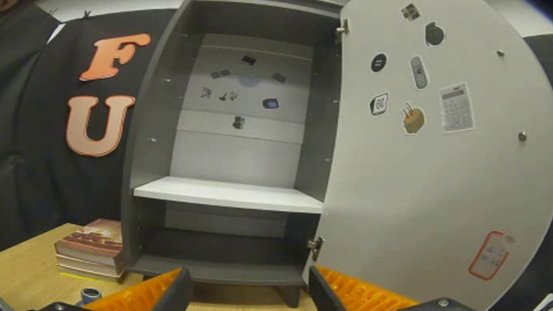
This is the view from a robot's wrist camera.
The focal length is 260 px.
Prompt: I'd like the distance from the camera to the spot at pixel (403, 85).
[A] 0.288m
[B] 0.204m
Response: A

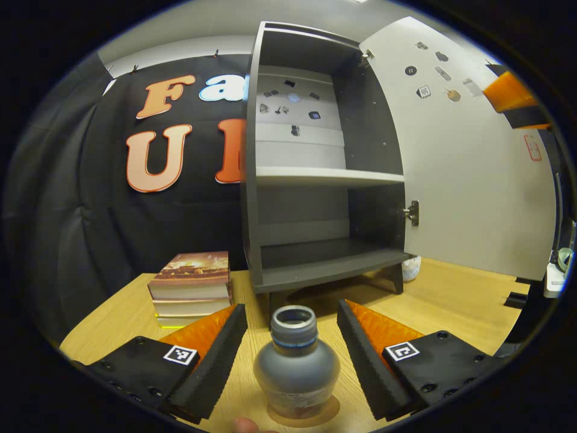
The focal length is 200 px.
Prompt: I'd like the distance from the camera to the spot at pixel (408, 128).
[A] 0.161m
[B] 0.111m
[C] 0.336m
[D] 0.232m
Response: C

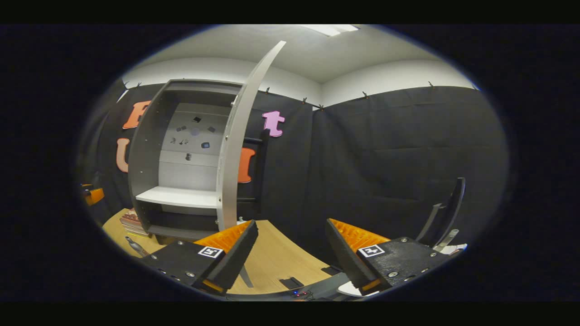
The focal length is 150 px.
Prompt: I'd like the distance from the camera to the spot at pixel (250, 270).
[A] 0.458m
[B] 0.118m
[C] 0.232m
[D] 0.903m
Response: A

